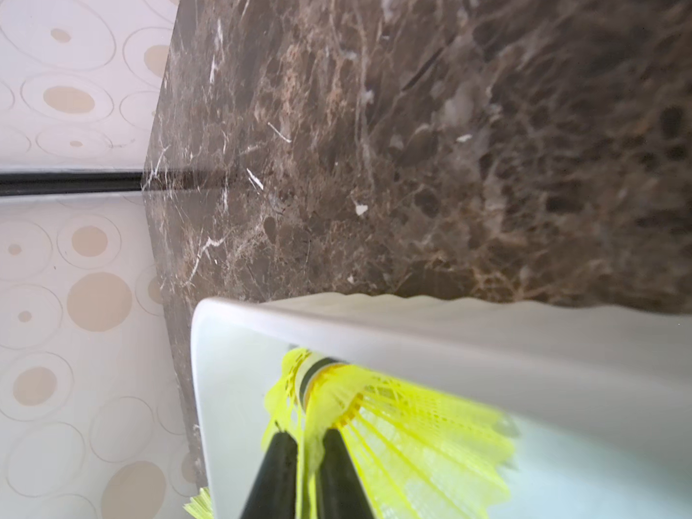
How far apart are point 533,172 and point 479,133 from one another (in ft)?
0.062

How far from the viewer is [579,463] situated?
8.7 cm

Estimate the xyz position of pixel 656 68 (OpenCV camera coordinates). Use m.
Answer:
(0.062, -0.036, 0.074)

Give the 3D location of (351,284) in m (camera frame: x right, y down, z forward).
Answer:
(0.002, 0.011, 0.155)

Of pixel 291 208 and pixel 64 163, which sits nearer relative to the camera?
pixel 291 208

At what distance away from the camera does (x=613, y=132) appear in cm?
8.1

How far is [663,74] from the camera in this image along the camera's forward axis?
0.074 m

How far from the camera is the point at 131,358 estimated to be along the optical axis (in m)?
0.585

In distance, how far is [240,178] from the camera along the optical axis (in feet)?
0.763

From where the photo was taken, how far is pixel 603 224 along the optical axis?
0.084 meters

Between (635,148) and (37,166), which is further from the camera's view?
(37,166)

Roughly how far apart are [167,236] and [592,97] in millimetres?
496

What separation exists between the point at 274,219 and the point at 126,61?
1.170ft

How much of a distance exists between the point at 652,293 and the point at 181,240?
42.3 cm

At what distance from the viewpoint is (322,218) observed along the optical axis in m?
0.165

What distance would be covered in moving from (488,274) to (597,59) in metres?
0.054

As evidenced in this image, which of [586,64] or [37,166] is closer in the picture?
[586,64]

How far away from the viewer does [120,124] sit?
1.580 feet

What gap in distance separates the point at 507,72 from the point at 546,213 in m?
0.037

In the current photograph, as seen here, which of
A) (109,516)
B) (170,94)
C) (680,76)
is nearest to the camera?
(680,76)

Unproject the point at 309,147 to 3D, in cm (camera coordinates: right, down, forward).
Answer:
(-1.9, -5.3, 16.5)

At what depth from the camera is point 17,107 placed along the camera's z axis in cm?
38.9

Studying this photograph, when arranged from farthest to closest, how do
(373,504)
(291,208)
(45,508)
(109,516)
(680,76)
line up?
(109,516) → (45,508) → (291,208) → (373,504) → (680,76)
